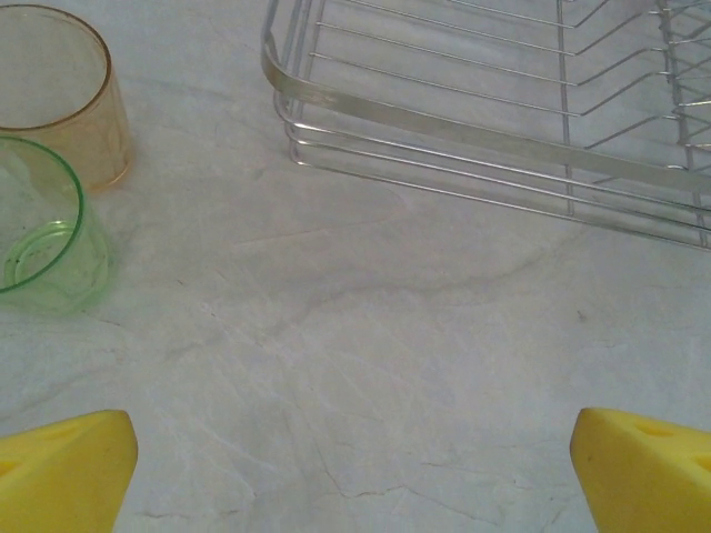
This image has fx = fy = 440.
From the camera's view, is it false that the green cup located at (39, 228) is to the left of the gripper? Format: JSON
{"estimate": "no"}
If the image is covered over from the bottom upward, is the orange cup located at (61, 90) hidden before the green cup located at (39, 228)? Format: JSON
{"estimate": "no"}
